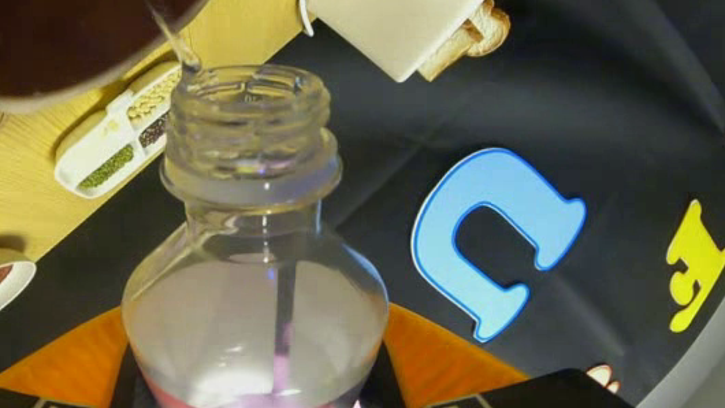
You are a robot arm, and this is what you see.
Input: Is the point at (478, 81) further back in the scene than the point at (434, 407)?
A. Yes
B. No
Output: A. Yes
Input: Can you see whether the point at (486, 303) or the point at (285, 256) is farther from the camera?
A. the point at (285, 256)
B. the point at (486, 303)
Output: B. the point at (486, 303)
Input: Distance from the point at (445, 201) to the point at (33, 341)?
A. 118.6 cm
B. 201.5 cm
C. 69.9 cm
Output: C. 69.9 cm
